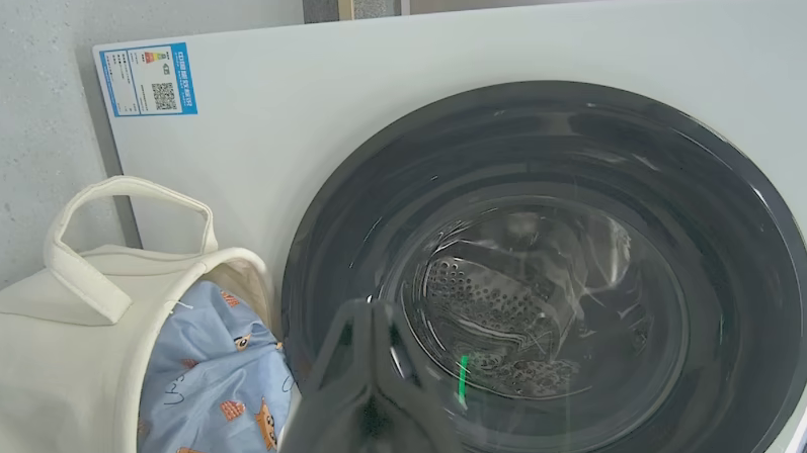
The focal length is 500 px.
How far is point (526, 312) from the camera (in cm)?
53.5
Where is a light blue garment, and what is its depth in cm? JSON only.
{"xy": [219, 381], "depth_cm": 45.9}
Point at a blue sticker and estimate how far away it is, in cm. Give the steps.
Position in the image: (147, 71)
Opposite edges: (144, 47), (151, 114)
Size in pixels = sqrt((151 - 144)**2 + (114 - 47)**2) = 67 px
Physical size ~ 6.5 cm
Depth = focal length * physical size / size in pixels = 500 * 6.5 / 67 = 48.5 cm
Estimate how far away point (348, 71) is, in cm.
44.2
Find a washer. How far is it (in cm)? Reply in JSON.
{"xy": [664, 192], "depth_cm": 40.1}
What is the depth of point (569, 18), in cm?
38.7
